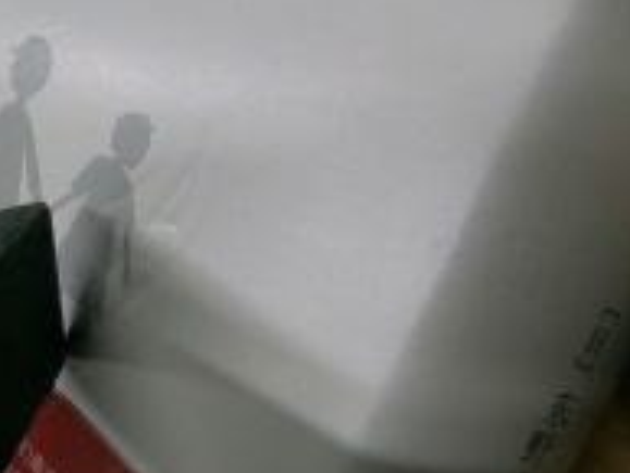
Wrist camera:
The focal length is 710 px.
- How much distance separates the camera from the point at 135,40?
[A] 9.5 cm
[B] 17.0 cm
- [A] 9.5 cm
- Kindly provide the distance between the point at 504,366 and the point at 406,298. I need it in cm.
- 1.7 cm
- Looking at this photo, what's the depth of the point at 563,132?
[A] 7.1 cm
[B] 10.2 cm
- [A] 7.1 cm
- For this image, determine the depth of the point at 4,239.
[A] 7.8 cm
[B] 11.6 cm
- [A] 7.8 cm
